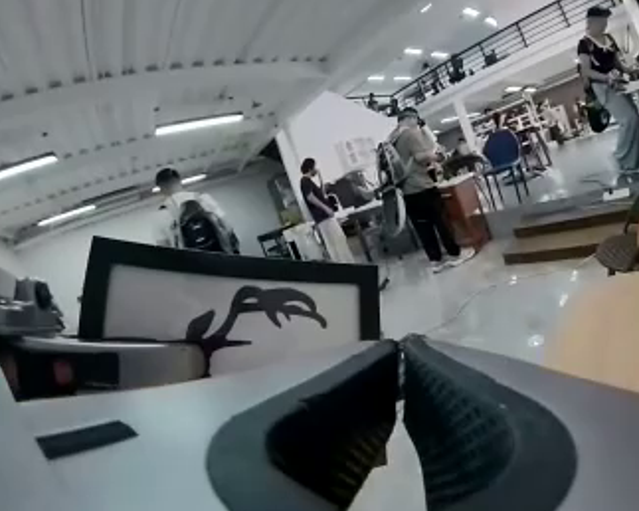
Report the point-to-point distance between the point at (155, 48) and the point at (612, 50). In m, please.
4.27 metres.
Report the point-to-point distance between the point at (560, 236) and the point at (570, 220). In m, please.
0.17 metres.
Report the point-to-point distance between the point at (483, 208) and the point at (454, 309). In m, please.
1.50 metres.
